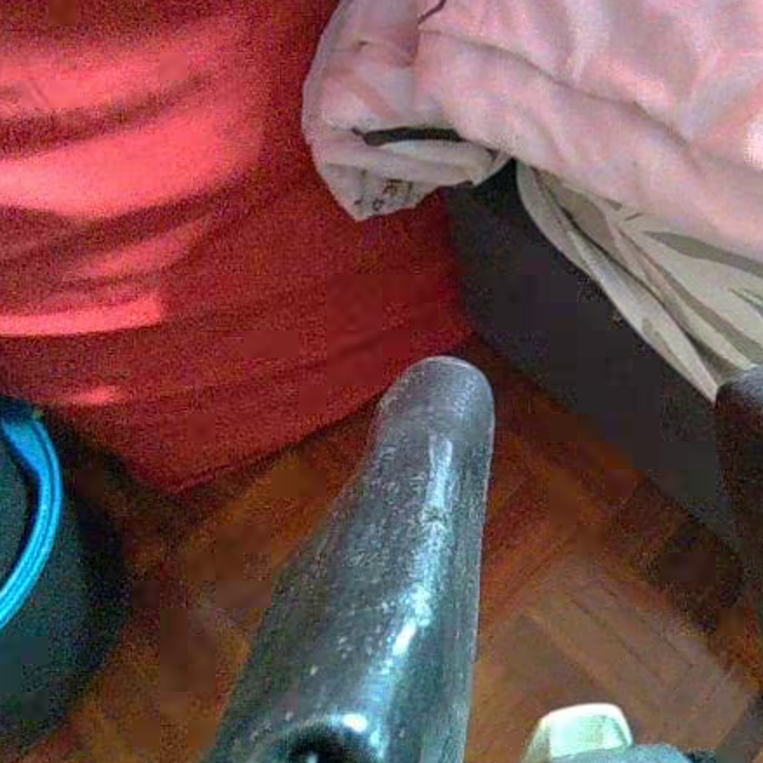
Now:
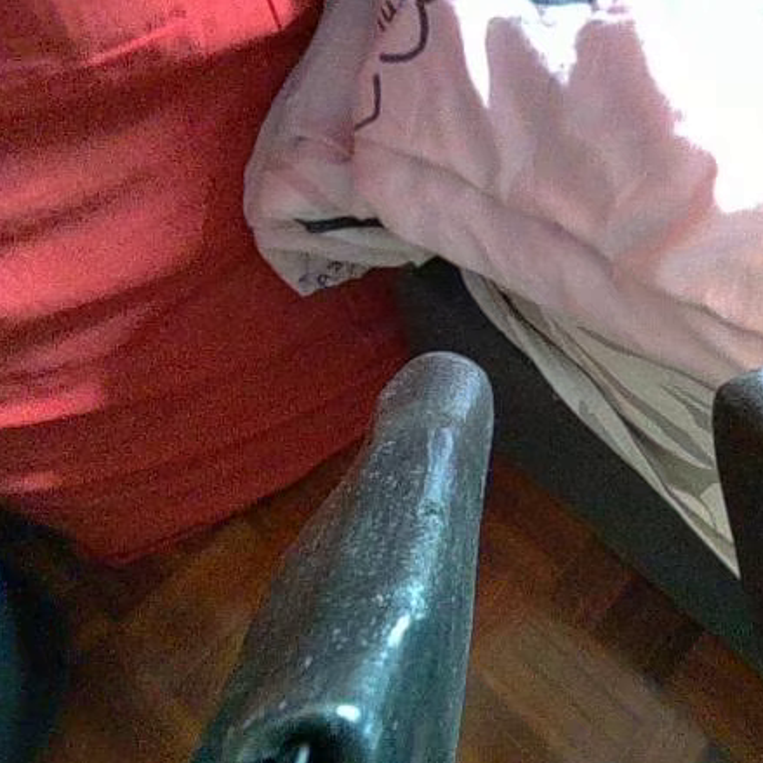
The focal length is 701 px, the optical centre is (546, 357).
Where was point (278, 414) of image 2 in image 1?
[332, 343]
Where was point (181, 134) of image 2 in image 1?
[245, 37]
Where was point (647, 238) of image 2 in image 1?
[733, 109]
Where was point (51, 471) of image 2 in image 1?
[110, 387]
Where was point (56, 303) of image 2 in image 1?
[120, 205]
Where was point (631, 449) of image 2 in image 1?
[696, 367]
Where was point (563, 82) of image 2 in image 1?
out of view
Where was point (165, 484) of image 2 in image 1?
[221, 407]
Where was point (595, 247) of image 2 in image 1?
[674, 126]
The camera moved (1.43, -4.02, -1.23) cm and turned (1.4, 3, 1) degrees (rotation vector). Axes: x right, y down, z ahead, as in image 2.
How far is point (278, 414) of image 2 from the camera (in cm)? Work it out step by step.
Same point in image 1: (332, 343)
Lens distortion: small
With the camera's turn undone = (332, 343) rotated by (-1.4, -3, -1) degrees = (291, 364)
Parallax in y = 364 - 414 = -50 px
Pixels from centre = 364 - 357 = 7 px
Depth = (focal length * move down - pixels from centre * move ahead) / parallax = (701 * (-4.02) - 7 * (-1.23)) / (-50) = (-2818.02 - (-8.61)) / (-50) = -2809.41 / (-50) = 56.2 cm
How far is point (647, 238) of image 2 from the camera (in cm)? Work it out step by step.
Same point in image 1: (733, 109)
Lens distortion: small
With the camera's turn undone = (733, 109) rotated by (-1.4, -3, -1) degrees = (689, 128)
Parallax in y = 128 - 238 = -110 px
Pixels from centre = 128 - 357 = -229 px
Depth = (focal length * move down - pixels from centre * move ahead) / parallax = (701 * (-4.02) - (-229) * (-1.23)) / (-110) = (-2818.02 - 281.67) / (-110) = -3099.69 / (-110) = 28.2 cm
